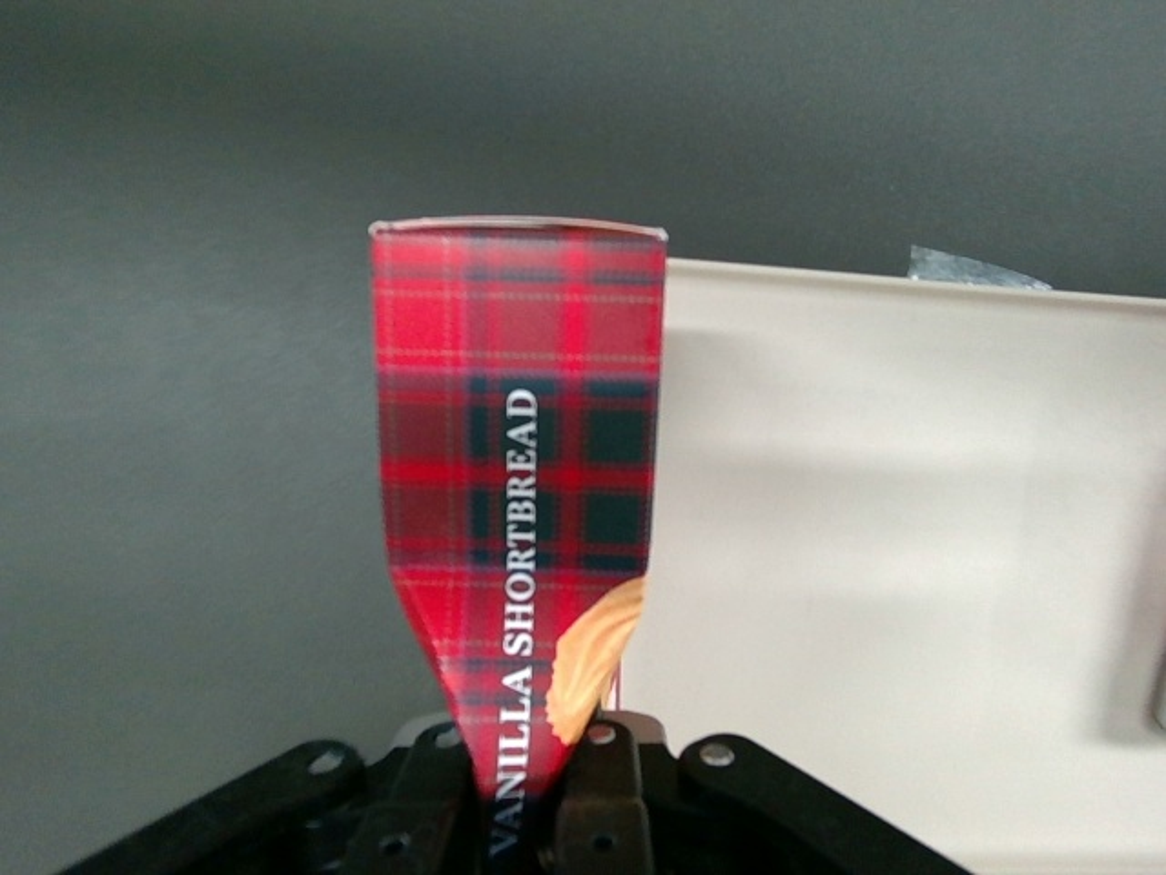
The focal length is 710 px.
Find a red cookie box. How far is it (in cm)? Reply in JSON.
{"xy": [516, 529], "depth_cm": 10.3}
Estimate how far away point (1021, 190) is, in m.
0.308
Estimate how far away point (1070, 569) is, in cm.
32.7
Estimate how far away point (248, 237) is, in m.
0.277
